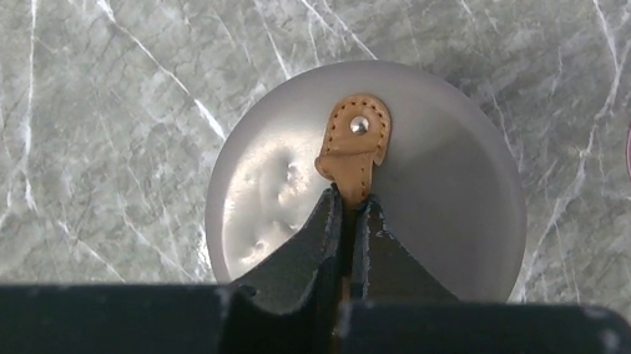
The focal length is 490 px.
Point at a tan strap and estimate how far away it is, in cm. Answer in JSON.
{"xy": [348, 155], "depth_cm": 14.6}
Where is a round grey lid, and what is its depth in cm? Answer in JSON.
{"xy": [445, 185], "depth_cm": 15.3}
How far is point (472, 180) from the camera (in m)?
0.154
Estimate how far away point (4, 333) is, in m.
0.032
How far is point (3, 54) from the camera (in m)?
0.339
